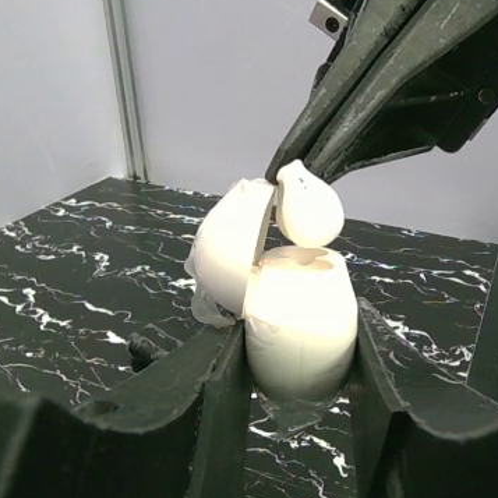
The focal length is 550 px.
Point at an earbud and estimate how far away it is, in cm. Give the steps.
Location: (308, 205)
Opposite edges: (276, 204), (341, 204)
Size in pixels = 341 - 276 = 65 px
Physical size ≈ 1.7 cm
Depth = focal length * physical size / size in pixels = 550 * 1.7 / 65 = 14.4 cm
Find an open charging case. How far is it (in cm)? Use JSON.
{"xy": [297, 320], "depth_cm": 10.8}
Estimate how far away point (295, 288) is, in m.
0.113
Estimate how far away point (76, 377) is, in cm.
52.8
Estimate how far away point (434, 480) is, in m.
0.062
